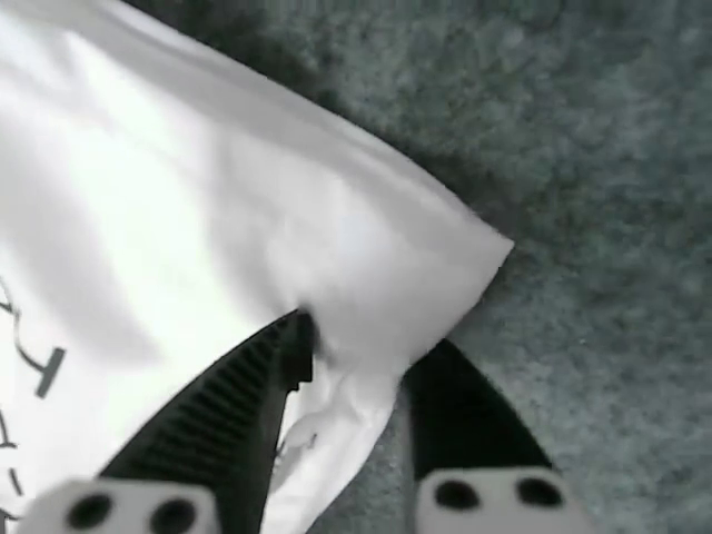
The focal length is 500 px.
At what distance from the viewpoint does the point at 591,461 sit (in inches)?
5.14

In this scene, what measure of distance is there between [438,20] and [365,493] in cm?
13.5

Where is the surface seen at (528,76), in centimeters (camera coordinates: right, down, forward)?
(3.6, -3.6, 10.0)

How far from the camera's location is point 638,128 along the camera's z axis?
0.321ft

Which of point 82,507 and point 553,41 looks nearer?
point 82,507

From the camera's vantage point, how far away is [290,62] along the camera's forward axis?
11.6 cm

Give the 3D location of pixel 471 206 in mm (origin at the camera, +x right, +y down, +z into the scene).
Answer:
(27, -12, 114)

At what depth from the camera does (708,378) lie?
112 millimetres

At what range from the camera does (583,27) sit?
0.094 m

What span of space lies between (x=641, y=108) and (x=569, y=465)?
91 mm

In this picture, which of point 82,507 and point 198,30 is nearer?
point 82,507

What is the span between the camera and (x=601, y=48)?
9.5 cm

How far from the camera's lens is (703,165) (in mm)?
96

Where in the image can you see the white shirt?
[224,200]

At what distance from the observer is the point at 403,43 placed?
106 millimetres

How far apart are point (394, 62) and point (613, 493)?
0.398 ft
